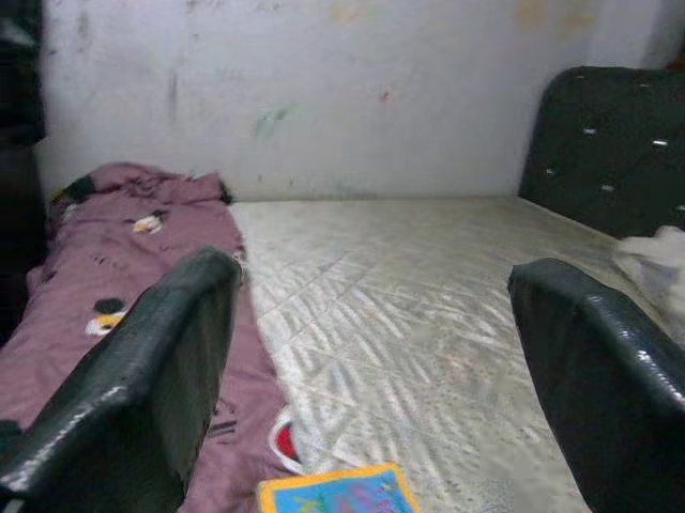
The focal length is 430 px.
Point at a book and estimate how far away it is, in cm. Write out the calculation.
Location: (340, 493)
Endpoints: (258, 488), (408, 488)
Size in the image = 408 - 258 = 150 px
Actual size ~ 14.9 cm
Depth = focal length * actual size / size in the image = 430 * 14.9 / 150 = 42.7 cm
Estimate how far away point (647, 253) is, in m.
1.05
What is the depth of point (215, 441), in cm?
46.5
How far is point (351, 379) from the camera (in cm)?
58.5
